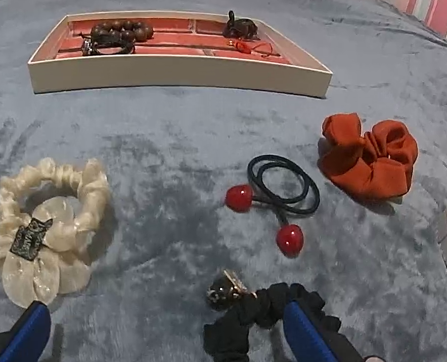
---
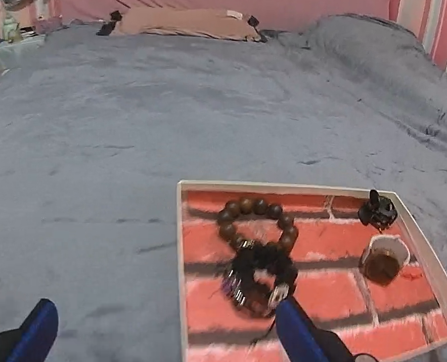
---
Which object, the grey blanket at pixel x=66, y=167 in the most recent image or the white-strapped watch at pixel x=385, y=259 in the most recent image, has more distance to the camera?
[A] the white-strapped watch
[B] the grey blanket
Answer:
[B]
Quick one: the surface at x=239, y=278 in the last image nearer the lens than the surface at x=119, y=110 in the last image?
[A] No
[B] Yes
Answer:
[B]
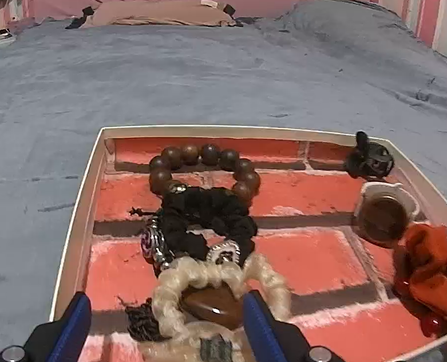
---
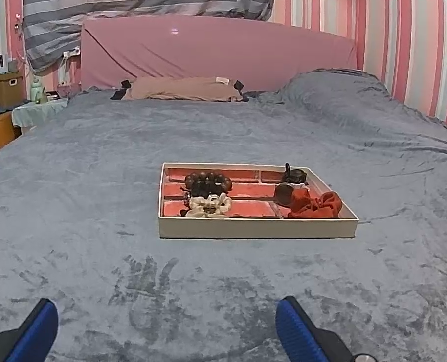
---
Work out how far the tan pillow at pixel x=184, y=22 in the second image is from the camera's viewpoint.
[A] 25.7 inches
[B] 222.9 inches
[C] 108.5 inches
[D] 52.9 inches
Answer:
[D]
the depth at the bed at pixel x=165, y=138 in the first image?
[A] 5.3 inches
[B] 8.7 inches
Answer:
[B]
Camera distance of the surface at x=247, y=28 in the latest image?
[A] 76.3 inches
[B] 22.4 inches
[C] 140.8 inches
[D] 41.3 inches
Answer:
[A]
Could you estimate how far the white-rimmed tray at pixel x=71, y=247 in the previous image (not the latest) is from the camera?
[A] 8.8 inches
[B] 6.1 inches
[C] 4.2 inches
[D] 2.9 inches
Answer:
[B]
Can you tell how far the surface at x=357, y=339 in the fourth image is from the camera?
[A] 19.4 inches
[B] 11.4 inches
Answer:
[B]
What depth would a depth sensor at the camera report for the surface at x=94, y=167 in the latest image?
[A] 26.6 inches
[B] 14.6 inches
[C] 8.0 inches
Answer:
[A]
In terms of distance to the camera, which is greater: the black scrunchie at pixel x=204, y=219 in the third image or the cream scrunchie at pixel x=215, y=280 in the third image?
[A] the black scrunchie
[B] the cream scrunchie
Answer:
[A]
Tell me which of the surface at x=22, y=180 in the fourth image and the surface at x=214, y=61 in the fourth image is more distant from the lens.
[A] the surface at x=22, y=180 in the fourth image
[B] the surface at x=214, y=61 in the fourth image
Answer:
[B]
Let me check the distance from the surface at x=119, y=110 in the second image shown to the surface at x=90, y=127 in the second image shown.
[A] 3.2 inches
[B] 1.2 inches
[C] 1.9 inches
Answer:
[A]
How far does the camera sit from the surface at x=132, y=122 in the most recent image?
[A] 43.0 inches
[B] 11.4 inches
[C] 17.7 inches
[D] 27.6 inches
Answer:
[A]
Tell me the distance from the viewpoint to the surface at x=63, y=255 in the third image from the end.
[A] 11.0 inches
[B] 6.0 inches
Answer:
[A]
